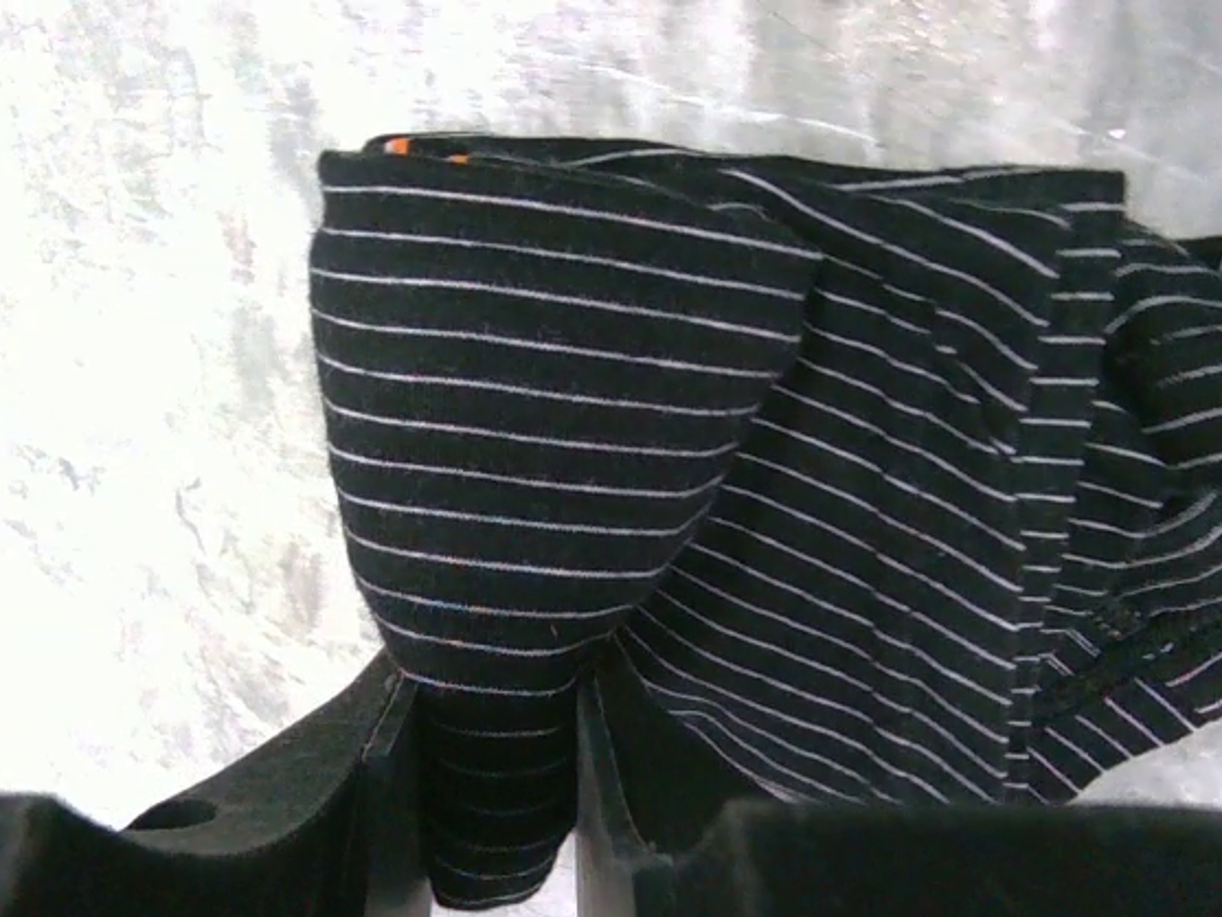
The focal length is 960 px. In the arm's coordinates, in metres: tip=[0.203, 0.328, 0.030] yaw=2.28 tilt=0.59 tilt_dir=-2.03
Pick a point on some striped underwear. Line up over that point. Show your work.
Striped underwear: at (654, 398)
Spot straight below the gripper: (544, 591)
Offset right in the picture ≈ 0.026 m
Offset up in the picture ≈ 0.045 m
Picture right, in the arm's axes = (cos(yaw), sin(yaw)) = (cos(2.28), sin(2.28)) = (-0.651, 0.759)
Picture up, in the arm's axes = (-sin(yaw), cos(yaw)) = (-0.759, -0.651)
Move = offset right * picture right + offset up * picture up = 0.026 * (-0.651, 0.759) + 0.045 * (-0.759, -0.651) = (-0.051, -0.010) m
New position = tip + move = (0.203, 0.328) + (-0.051, -0.010) = (0.152, 0.318) m
Length of the move = sqrt((-0.051)^2 + (-0.010)^2) = 0.052 m
Already lined up (within 0.02 m)? 0.052 >= 0.02, so no
